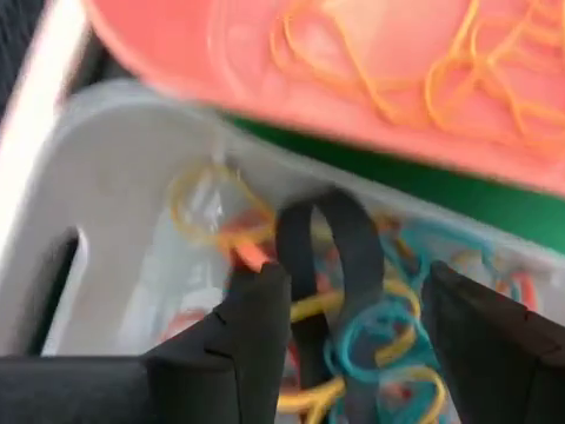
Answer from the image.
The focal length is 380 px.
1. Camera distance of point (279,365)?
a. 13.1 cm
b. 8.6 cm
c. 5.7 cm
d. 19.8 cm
b.
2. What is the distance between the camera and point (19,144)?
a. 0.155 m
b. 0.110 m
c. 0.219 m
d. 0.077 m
a.
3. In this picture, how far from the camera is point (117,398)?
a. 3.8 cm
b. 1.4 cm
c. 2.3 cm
a.
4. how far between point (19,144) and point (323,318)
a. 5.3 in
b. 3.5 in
a.
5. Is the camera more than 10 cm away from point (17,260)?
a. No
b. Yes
b.
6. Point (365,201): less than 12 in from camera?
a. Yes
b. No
a.
